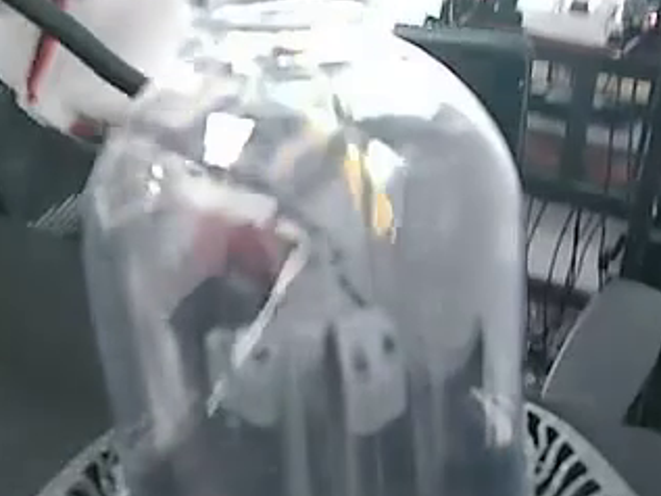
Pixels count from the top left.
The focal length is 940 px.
the chair at column 616, row 344 depth value (centimetres)	77.8
nearer of the point at column 541, row 9 and the point at column 55, row 388	point at column 55, row 388
the point at column 541, row 9 ↔ the chair at column 616, row 344 distance (centimetres)	68.8
the point at column 32, row 357 observed depth (centimetres)	54.9
the point at column 461, row 44 depth from viewpoint (centimetres)	47.1
range the point at column 32, row 357 to the point at column 614, row 440 (centimetres)	32.8
the point at column 647, row 88 camera range (centimetres)	115.5
camera-to-point at column 614, row 440 distance (centimetres)	50.3
